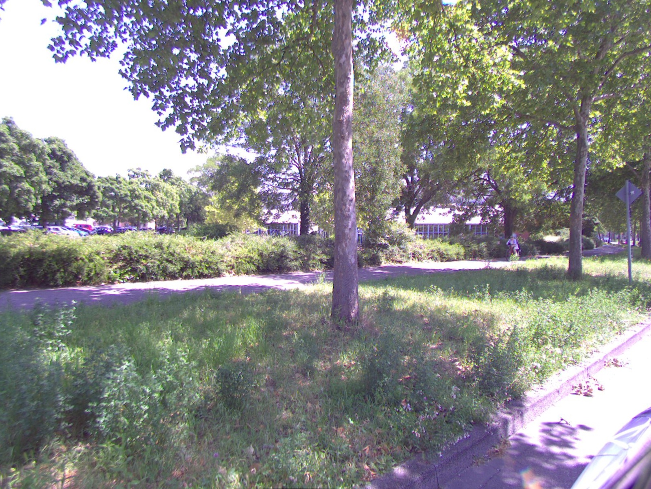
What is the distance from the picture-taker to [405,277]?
12.6m

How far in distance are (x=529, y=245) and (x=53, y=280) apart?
31530 millimetres

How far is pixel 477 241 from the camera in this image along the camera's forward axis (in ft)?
90.5

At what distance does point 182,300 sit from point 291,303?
6.84 ft

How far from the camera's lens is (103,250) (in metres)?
10.6

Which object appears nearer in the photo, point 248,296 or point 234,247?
point 248,296

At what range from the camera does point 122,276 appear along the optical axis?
10.6 meters

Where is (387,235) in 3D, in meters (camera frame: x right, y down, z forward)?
(3.08, -0.45, 20.58)

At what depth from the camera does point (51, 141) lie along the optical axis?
116 feet

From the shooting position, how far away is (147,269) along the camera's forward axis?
11.0 metres

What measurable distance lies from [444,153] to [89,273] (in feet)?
45.9

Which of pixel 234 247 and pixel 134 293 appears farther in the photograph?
pixel 234 247

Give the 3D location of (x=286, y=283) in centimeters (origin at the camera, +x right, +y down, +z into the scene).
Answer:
(-114, 107, 1160)

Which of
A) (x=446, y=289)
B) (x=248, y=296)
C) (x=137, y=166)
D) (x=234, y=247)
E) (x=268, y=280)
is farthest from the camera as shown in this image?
(x=137, y=166)

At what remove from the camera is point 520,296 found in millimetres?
8417

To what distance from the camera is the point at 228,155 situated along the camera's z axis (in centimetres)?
2229

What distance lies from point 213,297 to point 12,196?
3446 centimetres

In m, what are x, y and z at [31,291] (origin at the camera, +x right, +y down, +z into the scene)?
(-6.70, 1.04, 8.78)

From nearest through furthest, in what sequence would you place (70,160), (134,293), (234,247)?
(134,293), (234,247), (70,160)

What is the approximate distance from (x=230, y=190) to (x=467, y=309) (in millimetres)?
18063

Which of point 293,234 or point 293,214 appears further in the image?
point 293,214

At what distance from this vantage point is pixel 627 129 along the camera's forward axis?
16.2 m

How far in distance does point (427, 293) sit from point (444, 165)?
32.2 feet
